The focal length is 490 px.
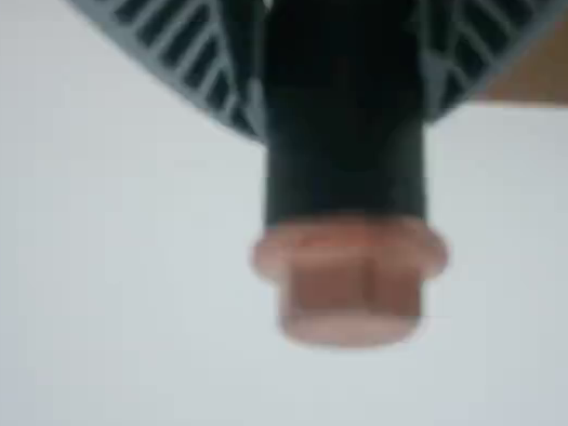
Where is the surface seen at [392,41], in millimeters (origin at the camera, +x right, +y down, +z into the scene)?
(27, -42, 120)

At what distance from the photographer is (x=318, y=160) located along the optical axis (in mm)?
110

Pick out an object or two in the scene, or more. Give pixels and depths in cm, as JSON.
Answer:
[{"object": "black sleeve", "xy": [345, 114], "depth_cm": 11.2}]

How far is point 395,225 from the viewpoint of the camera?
105 millimetres

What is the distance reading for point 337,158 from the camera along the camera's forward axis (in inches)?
4.31

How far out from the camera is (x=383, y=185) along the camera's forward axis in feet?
0.355

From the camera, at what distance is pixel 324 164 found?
11.0cm

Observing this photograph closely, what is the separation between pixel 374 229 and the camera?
103 millimetres

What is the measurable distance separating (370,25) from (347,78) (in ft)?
0.051

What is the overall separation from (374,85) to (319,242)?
0.040 m

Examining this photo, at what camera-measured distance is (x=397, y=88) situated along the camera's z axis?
0.118 meters

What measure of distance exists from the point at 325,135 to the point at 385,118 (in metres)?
0.015

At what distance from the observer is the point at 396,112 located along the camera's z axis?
0.116 meters

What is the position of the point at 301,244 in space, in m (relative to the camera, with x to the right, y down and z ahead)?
(0.004, 0.007, 0.107)
